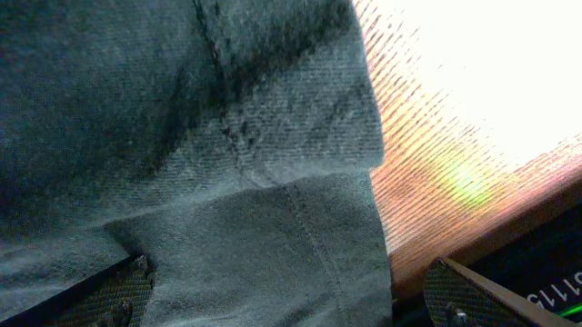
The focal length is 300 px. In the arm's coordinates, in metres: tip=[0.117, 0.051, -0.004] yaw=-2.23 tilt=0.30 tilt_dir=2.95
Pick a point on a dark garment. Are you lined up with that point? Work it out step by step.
Dark garment: at (233, 90)
Where the gripper would land: (284, 250)
Gap right in the image ≈ -0.010 m
Gap up in the image ≈ 0.062 m
Image right, in the arm's axes = (cos(yaw), sin(yaw)) = (cos(-2.23), sin(-2.23)) = (-0.612, -0.790)
Image up, in the arm's axes = (-sin(yaw), cos(yaw)) = (0.790, -0.612)
Move = gap right × image right + gap up × image up = -0.010 × (-0.612, -0.790) + 0.062 × (0.790, -0.612) = (0.055, -0.030) m
Target = tip + move = (0.117, 0.051) + (0.055, -0.030) = (0.172, 0.021) m
Distance to move = √(0.055² + (-0.030)²) = 0.063 m
Lined up (within 0.02 m)? 0.063 ≥ 0.02, so no
